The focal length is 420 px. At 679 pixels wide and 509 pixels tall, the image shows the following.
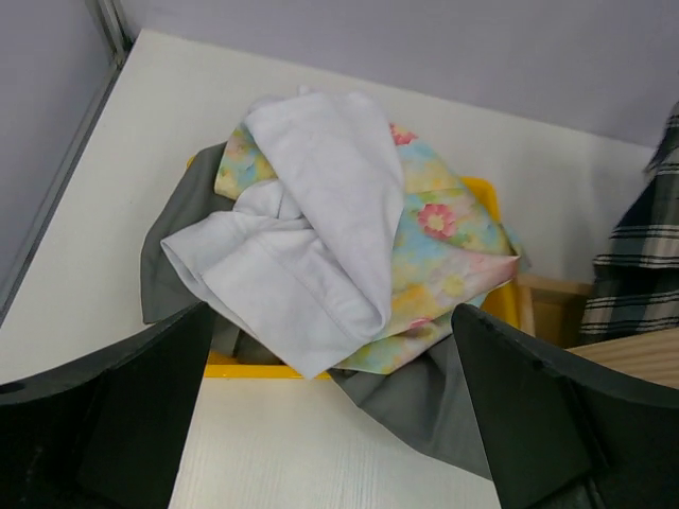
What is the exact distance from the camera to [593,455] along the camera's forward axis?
0.070 metres

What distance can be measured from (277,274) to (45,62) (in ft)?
1.295

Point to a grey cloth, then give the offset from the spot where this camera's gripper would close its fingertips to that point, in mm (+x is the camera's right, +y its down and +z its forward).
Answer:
(424, 392), offset (81, 107, 238)

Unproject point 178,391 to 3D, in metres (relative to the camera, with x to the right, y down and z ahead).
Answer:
(-0.046, 0.038, 0.117)

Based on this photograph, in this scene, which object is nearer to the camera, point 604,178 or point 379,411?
point 379,411

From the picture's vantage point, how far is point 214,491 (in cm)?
39.8

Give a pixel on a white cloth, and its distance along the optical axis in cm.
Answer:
(308, 233), 40.2 cm

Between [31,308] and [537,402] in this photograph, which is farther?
[31,308]

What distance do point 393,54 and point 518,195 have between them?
0.273m

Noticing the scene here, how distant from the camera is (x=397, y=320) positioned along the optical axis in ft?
1.315

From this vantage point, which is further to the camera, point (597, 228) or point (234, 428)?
point (597, 228)

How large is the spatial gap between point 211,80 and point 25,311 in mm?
378

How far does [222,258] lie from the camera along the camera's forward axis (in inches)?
15.95

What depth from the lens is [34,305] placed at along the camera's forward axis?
436 millimetres

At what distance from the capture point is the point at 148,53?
58.9 cm

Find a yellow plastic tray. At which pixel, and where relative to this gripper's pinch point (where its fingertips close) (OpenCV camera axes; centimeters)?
(244, 369), offset (-8.9, 8.5, 24.0)

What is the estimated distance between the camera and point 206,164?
0.441 m

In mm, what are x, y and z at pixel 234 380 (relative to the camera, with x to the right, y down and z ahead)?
(-113, 130, 440)

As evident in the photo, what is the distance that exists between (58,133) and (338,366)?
0.473m

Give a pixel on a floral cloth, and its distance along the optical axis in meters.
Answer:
(446, 244), 0.416 meters

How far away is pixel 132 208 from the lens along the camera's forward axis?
19.50 inches
